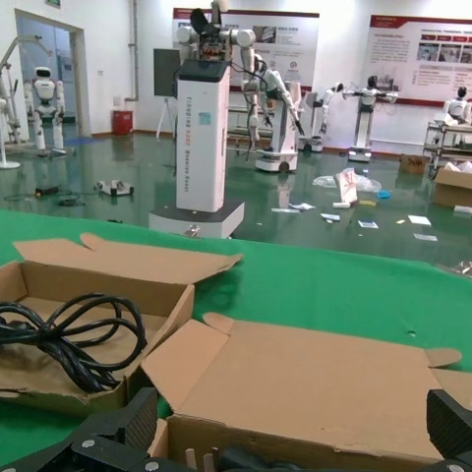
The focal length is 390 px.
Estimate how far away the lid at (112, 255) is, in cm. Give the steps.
Actual size ≈ 30.6 cm
Edges: (17, 242), (220, 271)
Apparent size = √((220 - 17)² + (271 - 242)²) = 205 px
Distance from the camera = focal length · actual size / apparent size = 390 · 30.6 / 205 = 58.2 cm
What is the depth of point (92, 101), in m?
6.395
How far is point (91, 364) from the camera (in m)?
0.368
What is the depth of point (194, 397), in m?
0.312
